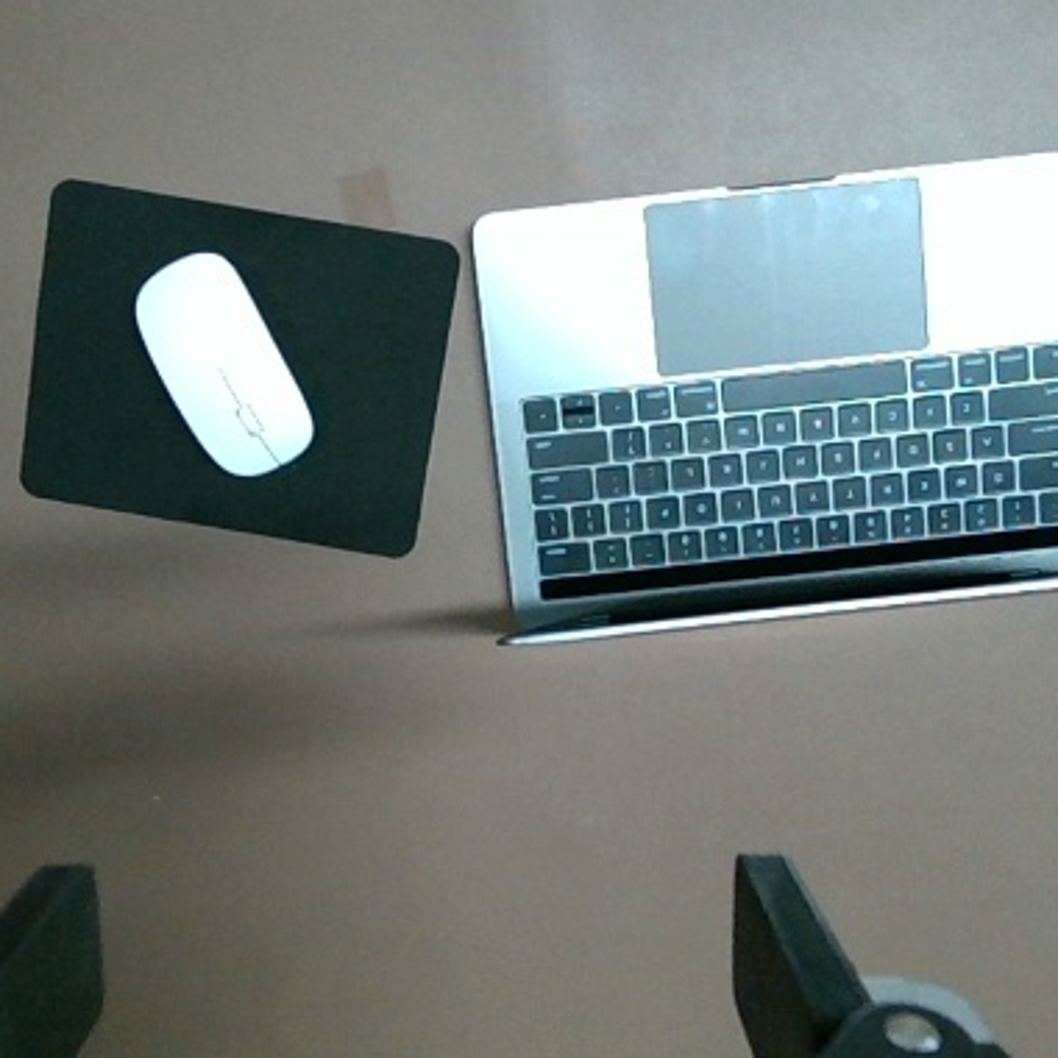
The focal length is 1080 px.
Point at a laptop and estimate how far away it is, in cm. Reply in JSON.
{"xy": [800, 396], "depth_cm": 53.7}
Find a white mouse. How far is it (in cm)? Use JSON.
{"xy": [207, 338], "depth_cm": 52.3}
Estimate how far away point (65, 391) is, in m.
0.548
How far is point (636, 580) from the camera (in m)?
0.550
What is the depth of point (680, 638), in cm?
56.0
